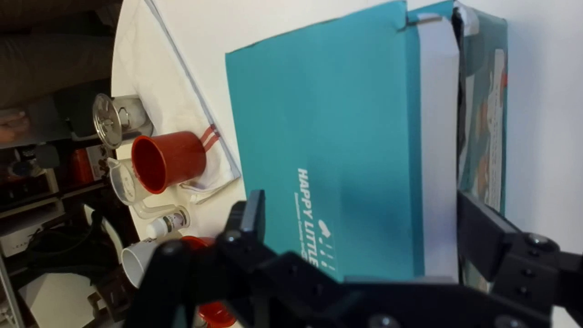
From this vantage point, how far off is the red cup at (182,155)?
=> 50.4cm
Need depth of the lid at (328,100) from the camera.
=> 16.9cm
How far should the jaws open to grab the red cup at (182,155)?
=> 7.9cm
